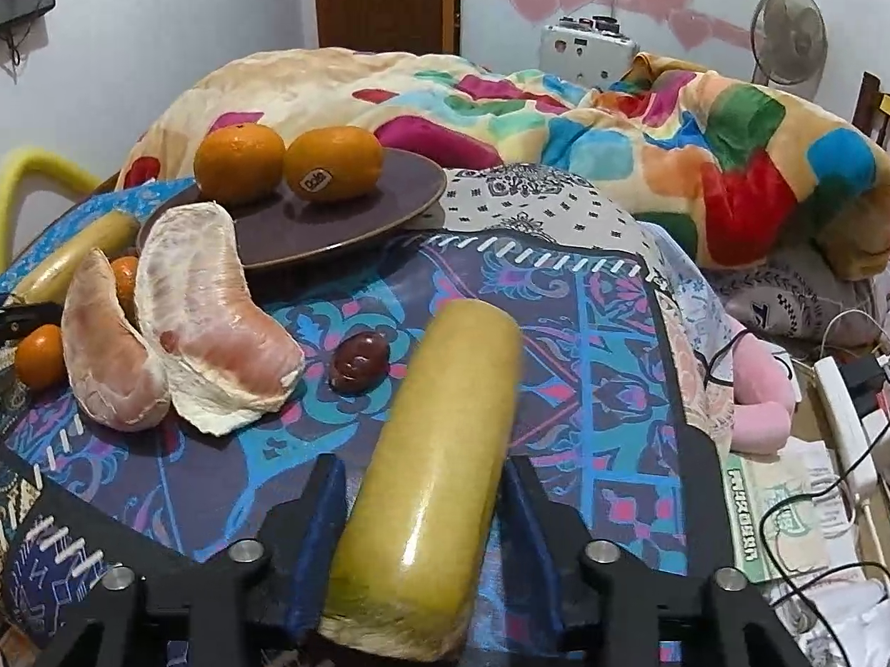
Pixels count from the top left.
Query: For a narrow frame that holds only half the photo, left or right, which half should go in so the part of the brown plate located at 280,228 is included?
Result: left
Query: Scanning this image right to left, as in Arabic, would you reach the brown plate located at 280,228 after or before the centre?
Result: after
